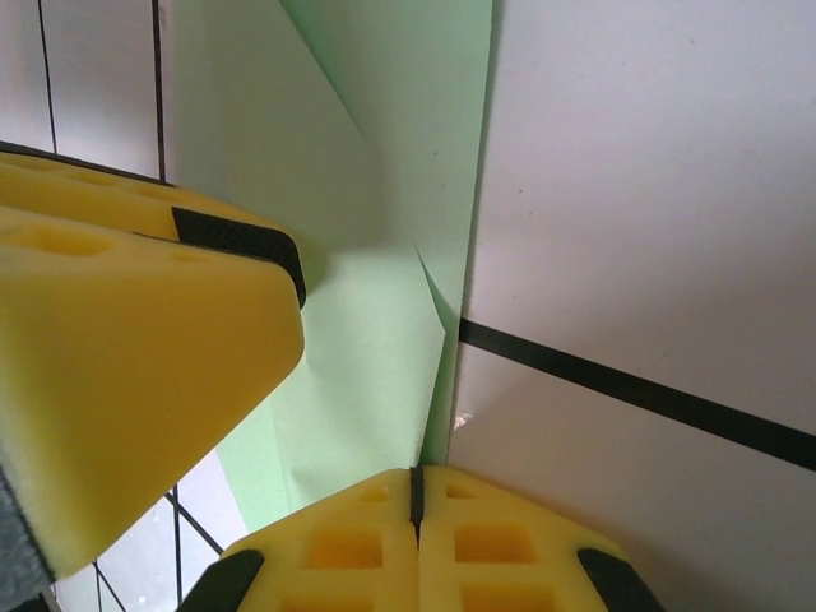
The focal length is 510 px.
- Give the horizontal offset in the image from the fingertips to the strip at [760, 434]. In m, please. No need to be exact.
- Right 0.04 meters.
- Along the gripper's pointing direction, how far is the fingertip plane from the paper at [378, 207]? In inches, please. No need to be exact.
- Approximately 1 inch.
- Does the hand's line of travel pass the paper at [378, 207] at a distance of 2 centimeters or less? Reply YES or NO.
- NO.
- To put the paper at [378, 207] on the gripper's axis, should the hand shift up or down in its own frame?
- You'd move up.
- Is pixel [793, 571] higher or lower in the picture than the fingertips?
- In the picture, pixel [793, 571] appears lower than the fingertips.
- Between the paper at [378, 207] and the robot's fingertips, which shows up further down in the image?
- In the image, the robot's fingertips appear further down.
